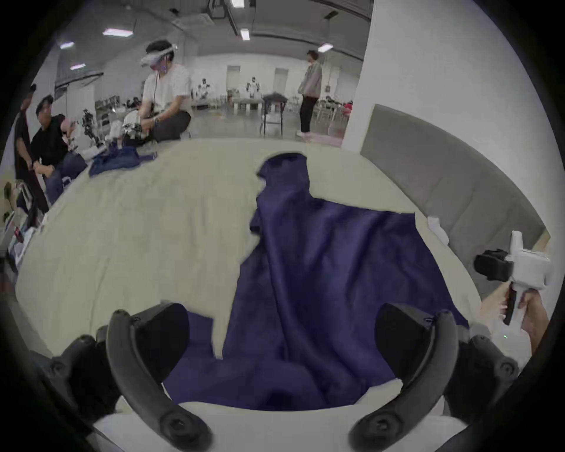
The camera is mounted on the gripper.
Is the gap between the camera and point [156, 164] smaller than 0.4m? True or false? false
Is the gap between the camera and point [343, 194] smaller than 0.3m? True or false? false
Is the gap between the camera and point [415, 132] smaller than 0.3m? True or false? false
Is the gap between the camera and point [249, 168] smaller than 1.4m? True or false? true
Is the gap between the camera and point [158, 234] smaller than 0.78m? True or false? true
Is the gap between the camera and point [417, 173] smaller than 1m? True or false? true
